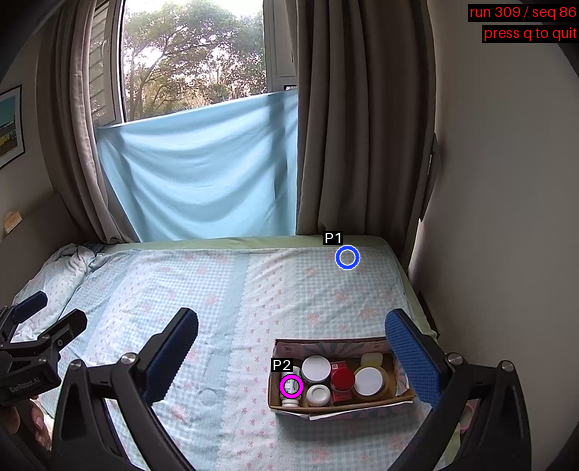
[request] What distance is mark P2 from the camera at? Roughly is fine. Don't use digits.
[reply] Four hundred forty-three millimetres
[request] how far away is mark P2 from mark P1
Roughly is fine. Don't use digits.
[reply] Five hundred forty-four millimetres
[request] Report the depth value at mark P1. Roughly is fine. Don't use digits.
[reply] Eight hundred fifty-one millimetres
